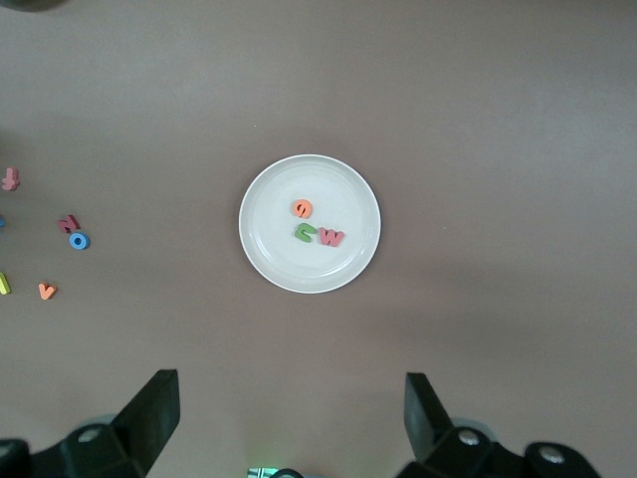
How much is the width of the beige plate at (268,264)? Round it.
~8 in

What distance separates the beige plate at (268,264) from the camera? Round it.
~22 in

